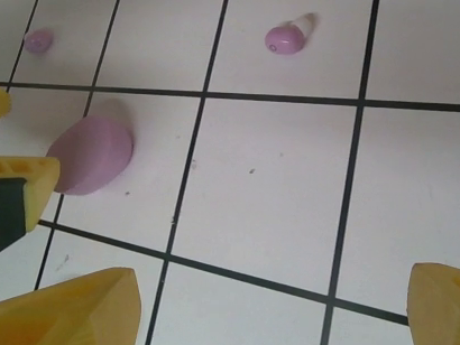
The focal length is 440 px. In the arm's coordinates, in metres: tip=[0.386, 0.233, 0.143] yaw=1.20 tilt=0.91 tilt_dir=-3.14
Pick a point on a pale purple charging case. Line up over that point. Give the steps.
Pale purple charging case: at (95, 149)
Where the gripper would land: (392, 290)
Error right in the image: about -0.166 m
Error up in the image: about 0.085 m
Image right, in the arm's axes = (cos(yaw), sin(yaw)) = (cos(1.20), sin(1.20)) = (0.362, 0.932)
Image up, in the arm's axes = (-sin(yaw), cos(yaw)) = (-0.932, 0.362)
Move = error right * image right + error up * image up = -0.166 * (0.362, 0.932) + 0.085 * (-0.932, 0.362) = (-0.139, -0.124) m
New position = tip + move = (0.386, 0.233) + (-0.139, -0.124) = (0.247, 0.109) m
Length of the move = sqrt((-0.139)^2 + (-0.124)^2) = 0.186 m
Lined up before moving (within 0.02 m)? 0.186 >= 0.02, so no
